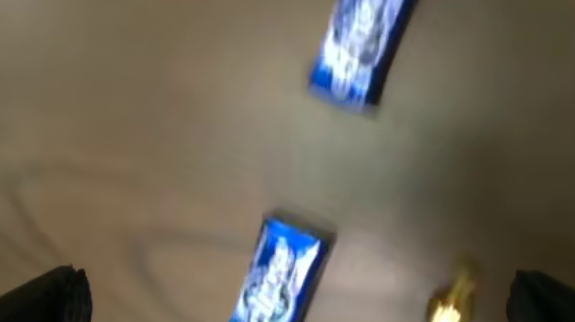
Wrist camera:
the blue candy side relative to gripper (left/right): left
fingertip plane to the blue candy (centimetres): 10.0
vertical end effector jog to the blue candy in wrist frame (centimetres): 11.8 down
